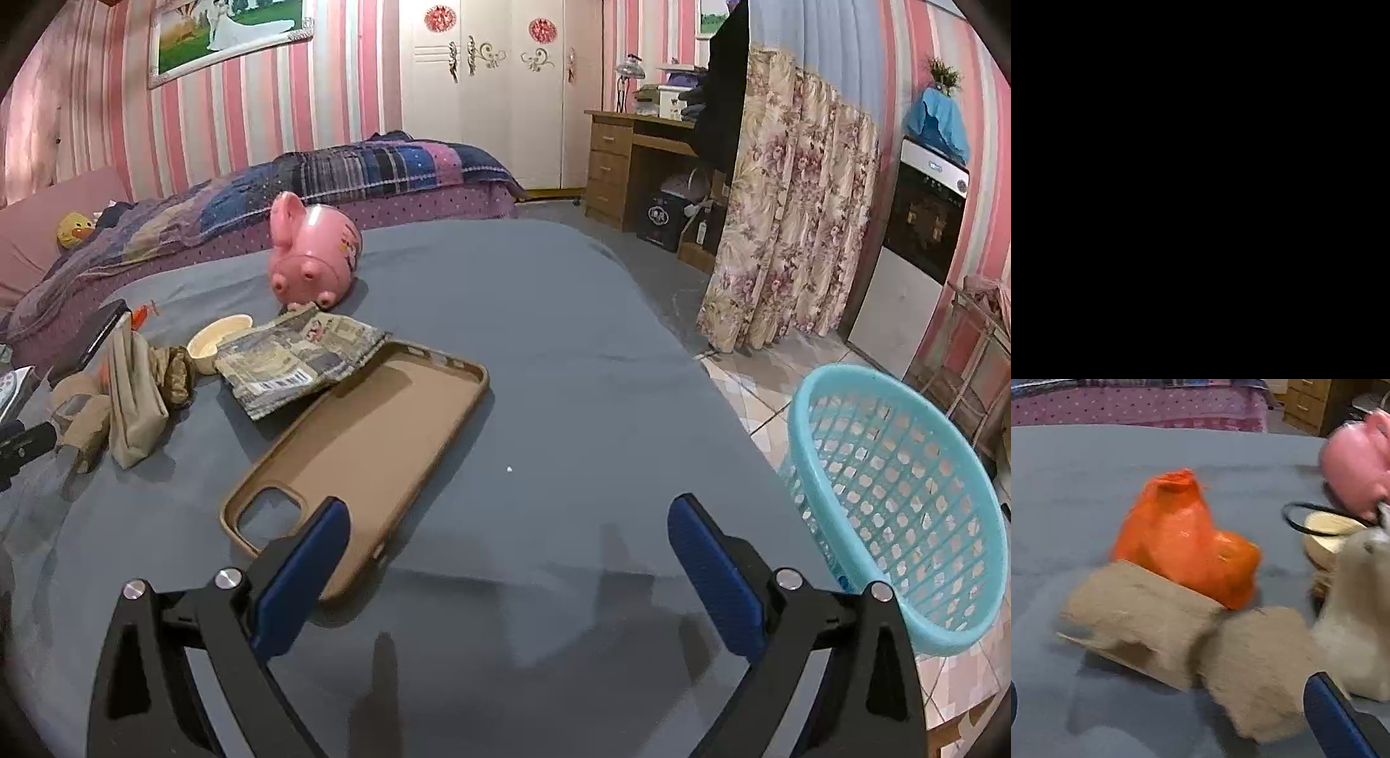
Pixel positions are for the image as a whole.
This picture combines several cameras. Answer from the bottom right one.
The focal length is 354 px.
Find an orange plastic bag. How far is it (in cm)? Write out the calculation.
Pixel: (1187, 539)
Edges: (1132, 507), (1260, 560)
Size in pixels = √((1260 - 1132)² + (560 - 507)²) = 139 px
True size ≈ 8.1 cm
Depth = focal length · true size / size in pixels = 354 · 8.1 / 139 = 20.6 cm
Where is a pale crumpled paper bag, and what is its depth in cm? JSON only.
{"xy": [1384, 616], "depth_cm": 14.0}
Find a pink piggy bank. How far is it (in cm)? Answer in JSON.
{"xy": [1367, 468], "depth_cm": 24.6}
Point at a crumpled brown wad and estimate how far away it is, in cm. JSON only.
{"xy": [1264, 673], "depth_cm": 13.2}
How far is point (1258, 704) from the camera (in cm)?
12.4
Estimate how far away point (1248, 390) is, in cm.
109.3
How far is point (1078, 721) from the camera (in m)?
0.138
